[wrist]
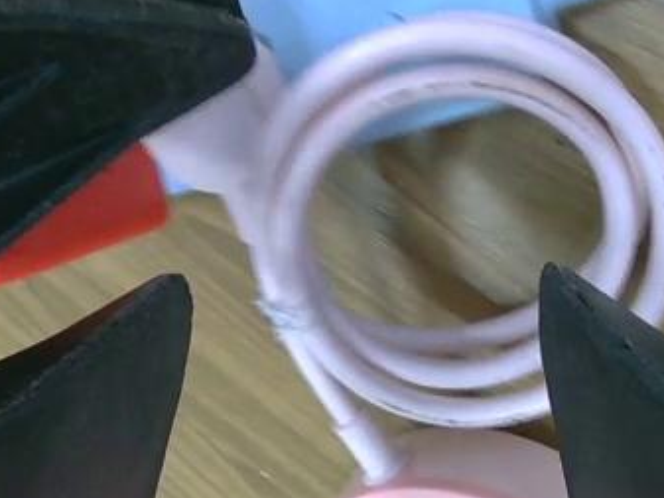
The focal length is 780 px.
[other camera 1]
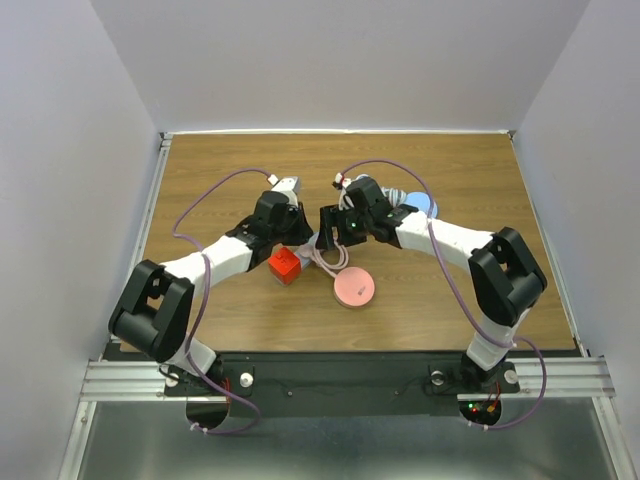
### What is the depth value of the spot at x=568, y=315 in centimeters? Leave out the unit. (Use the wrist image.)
12.4

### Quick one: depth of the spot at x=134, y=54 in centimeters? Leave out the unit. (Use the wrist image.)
12.7

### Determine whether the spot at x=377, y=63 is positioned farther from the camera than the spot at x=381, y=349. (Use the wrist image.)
no

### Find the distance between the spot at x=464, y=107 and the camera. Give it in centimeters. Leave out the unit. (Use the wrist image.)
16.9

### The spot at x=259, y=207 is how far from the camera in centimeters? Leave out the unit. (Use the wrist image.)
17.8

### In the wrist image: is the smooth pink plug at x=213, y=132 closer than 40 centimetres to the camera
yes

